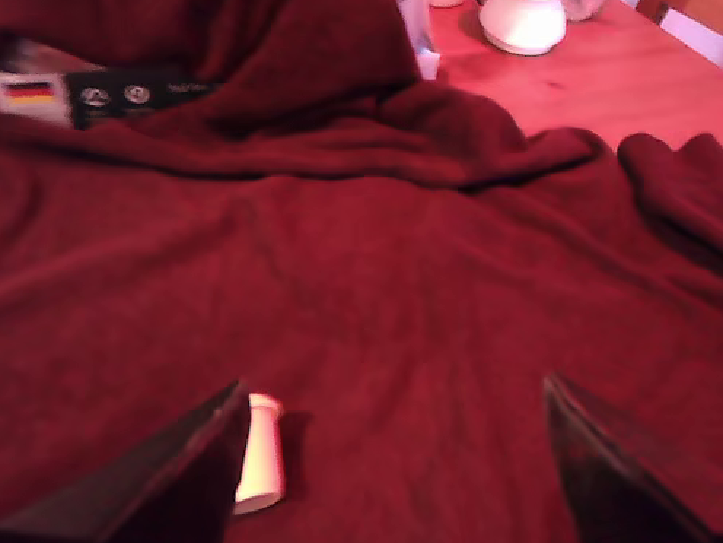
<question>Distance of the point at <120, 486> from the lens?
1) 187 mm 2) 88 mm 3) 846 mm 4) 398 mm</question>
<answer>2</answer>
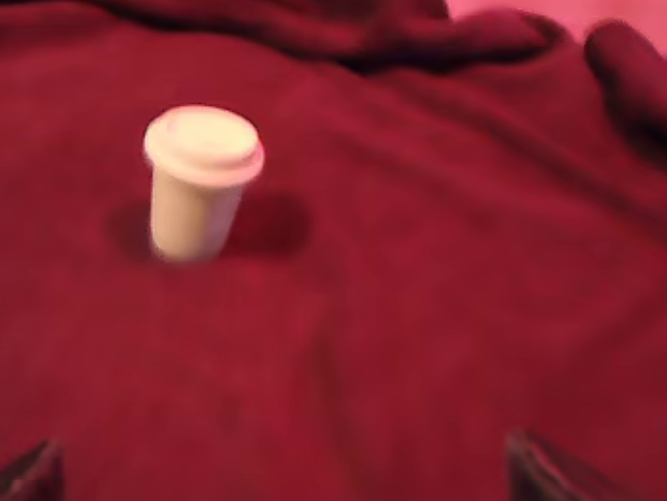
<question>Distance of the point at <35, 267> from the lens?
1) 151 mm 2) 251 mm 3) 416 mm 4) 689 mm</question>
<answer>2</answer>
